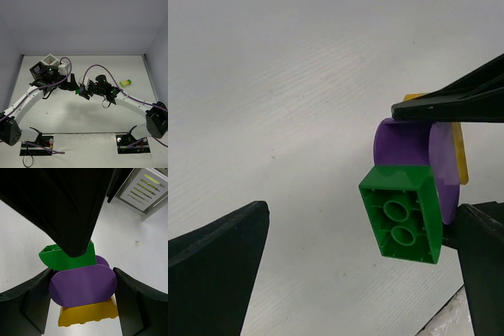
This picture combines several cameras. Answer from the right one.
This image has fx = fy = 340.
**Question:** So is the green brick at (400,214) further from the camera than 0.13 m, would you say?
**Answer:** Yes

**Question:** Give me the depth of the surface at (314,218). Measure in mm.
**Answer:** 333 mm

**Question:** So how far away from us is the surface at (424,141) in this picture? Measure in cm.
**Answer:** 16.3 cm

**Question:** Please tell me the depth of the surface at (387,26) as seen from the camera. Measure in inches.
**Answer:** 14.2 in

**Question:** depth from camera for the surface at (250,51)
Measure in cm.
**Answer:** 30.8 cm

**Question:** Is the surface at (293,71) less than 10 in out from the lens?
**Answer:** No

